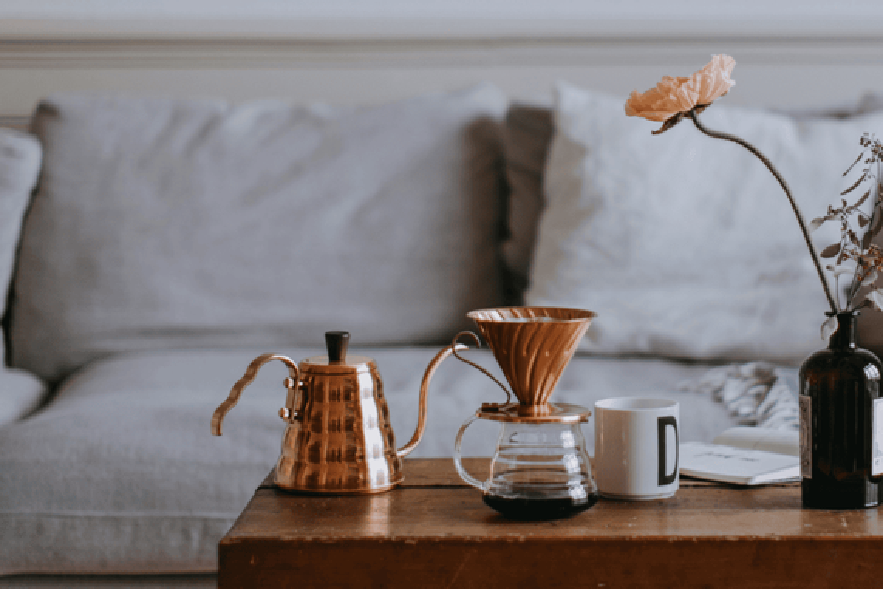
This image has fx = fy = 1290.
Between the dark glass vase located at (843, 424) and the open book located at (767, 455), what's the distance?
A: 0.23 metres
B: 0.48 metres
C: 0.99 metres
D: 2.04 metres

A

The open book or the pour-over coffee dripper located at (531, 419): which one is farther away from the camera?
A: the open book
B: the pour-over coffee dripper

A

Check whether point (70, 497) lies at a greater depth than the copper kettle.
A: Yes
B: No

A

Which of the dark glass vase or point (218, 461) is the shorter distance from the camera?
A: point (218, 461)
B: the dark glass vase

B

